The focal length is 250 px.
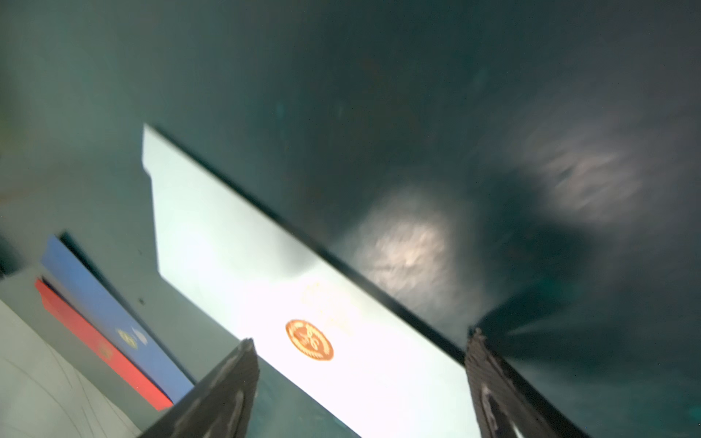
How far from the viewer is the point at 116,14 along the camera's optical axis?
93mm

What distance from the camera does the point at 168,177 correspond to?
124mm

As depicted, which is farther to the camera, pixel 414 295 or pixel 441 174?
pixel 414 295

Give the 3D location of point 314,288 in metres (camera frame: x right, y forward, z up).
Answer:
(-0.020, 0.118, -0.033)

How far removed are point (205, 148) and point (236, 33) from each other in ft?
0.15

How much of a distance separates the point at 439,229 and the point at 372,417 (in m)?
0.13

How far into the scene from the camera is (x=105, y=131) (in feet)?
0.42

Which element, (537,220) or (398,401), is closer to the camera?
(537,220)

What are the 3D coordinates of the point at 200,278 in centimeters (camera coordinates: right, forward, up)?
(-10.0, 15.6, -3.8)

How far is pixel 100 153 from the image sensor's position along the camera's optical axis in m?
0.14

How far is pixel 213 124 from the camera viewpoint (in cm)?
9.8

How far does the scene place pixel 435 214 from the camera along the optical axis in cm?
7.8

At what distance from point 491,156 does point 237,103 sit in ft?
0.28

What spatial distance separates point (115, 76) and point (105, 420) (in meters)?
0.74

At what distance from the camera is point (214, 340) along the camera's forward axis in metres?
0.19

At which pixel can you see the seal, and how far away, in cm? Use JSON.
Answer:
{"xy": [309, 340], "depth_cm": 13.9}

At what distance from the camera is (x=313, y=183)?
0.09m

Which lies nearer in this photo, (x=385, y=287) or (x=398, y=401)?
(x=385, y=287)
